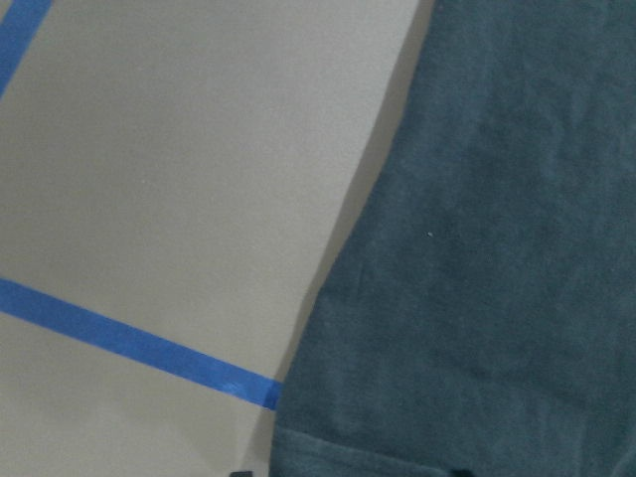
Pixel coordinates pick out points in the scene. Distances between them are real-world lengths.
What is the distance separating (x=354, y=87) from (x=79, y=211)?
0.11 m

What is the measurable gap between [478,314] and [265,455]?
0.318 feet

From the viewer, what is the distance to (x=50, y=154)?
14.9 centimetres

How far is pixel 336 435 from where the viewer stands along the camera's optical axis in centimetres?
16.9

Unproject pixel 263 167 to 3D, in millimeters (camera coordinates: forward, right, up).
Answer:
(166, -20, 26)

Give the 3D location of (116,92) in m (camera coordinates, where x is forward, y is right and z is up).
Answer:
(0.154, -0.067, 0.049)

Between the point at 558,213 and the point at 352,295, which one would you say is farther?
the point at 558,213

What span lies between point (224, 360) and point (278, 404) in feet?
0.09

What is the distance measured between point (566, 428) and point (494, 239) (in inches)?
3.40

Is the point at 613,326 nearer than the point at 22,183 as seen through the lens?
No

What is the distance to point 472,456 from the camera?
0.596ft

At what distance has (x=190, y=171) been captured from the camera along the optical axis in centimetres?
16.0

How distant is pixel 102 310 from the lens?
0.15 metres

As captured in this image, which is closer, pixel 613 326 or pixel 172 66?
pixel 172 66

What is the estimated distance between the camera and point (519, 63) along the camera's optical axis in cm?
19.2

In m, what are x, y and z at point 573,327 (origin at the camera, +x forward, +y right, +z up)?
(0.195, 0.108, -0.036)

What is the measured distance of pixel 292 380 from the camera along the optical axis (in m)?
0.17

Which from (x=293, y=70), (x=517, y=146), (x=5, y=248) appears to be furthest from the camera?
(x=517, y=146)

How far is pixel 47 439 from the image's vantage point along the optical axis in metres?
0.15

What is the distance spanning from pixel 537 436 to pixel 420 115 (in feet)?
0.46

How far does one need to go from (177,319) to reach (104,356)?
0.03 m

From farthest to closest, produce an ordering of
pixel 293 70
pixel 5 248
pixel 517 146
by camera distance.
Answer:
1. pixel 517 146
2. pixel 293 70
3. pixel 5 248

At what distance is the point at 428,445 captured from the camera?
0.18m
